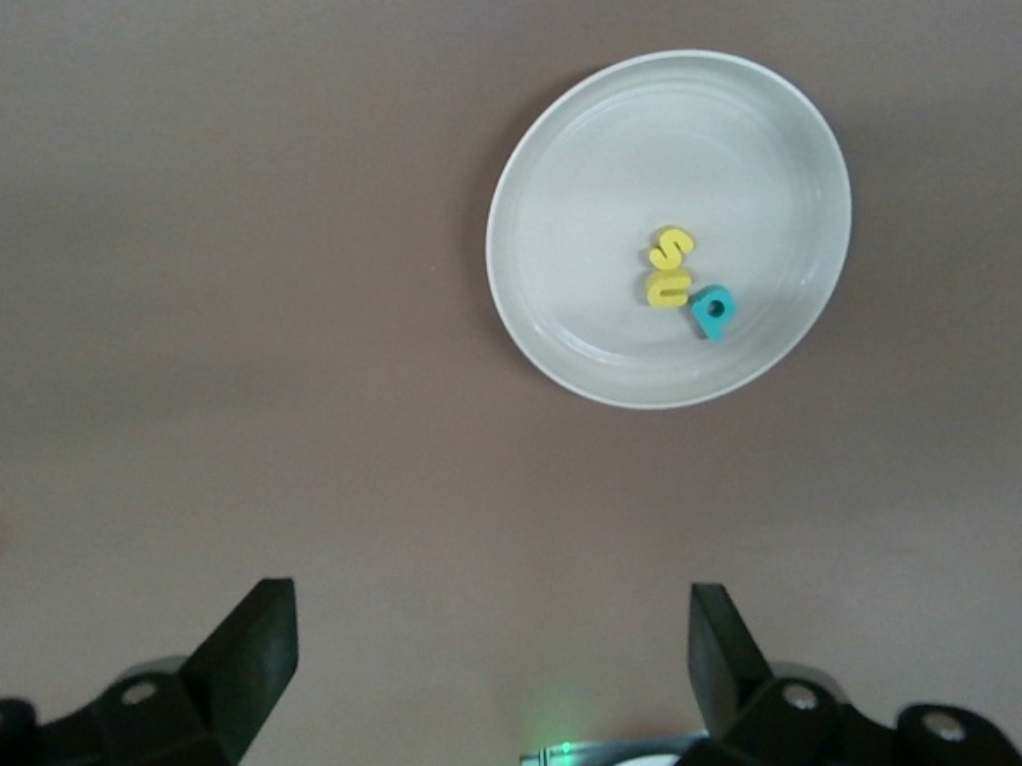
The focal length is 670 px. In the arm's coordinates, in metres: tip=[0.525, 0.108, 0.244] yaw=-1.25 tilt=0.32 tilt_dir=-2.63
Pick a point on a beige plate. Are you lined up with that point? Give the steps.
Beige plate: pixel (591, 145)
Going straight down, the gripper lands at: (491, 295)
Offset right in the picture ≈ 0.056 m
Offset up in the picture ≈ 0.075 m
Picture right, in the arm's axes = (cos(yaw), sin(yaw)) = (cos(-1.25), sin(-1.25)) = (0.315, -0.949)
Picture up, in the arm's axes = (-sin(yaw), cos(yaw)) = (0.949, 0.315)
Move = offset right × picture right + offset up × picture up = 0.056 × (0.315, -0.949) + 0.075 × (0.949, 0.315) = (0.089, -0.030) m
New position = tip + move = (0.525, 0.108) + (0.089, -0.030) = (0.614, 0.078) m
Distance to move = √(0.089² + (-0.030)²) = 0.094 m
Lined up (within 0.02 m)? 0.094 ≥ 0.02, so no
